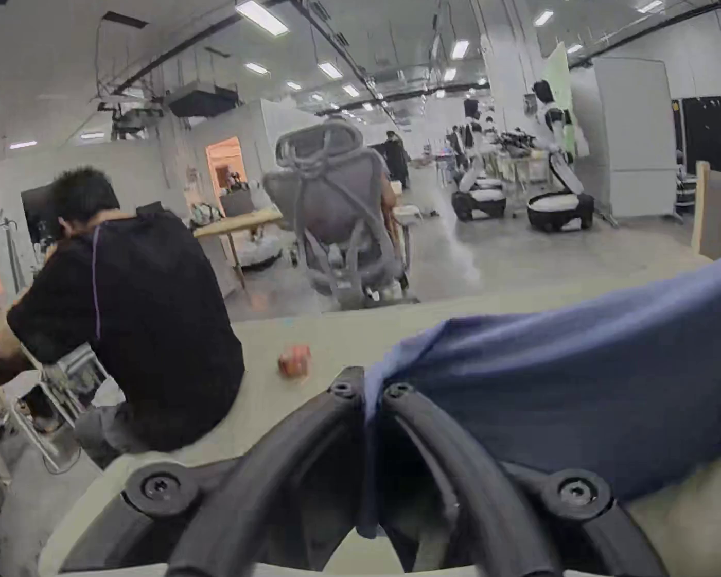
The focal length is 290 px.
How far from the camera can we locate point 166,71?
151.37 inches

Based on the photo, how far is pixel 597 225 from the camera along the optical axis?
224.1 cm

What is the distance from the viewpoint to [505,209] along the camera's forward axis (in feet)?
10.155

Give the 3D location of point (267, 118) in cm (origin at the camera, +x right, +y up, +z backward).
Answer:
(-185.0, 324.9, -484.1)

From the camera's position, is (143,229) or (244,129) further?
(244,129)

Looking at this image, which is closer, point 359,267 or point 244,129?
point 359,267

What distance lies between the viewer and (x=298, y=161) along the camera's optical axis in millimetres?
975

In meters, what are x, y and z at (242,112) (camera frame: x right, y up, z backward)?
(-2.403, 3.419, -4.818)

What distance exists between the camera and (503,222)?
2.888m

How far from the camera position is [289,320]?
103.0 centimetres

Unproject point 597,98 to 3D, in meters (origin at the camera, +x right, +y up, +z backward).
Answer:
(2.208, 1.661, -1.689)

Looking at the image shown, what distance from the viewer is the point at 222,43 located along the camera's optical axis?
12.318 feet

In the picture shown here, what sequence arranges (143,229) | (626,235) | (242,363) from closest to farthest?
(143,229), (242,363), (626,235)

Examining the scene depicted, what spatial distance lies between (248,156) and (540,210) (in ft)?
16.912

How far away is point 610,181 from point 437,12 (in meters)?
4.620

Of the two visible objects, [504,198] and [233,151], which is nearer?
[504,198]

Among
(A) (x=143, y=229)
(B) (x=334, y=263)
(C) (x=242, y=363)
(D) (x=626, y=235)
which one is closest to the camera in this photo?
(A) (x=143, y=229)

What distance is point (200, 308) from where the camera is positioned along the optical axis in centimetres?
62.1

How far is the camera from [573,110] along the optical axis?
218.2 cm

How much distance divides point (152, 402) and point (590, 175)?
3608mm

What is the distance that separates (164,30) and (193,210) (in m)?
3.934

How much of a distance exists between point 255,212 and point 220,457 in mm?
1953

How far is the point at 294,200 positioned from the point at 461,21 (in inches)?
232.75
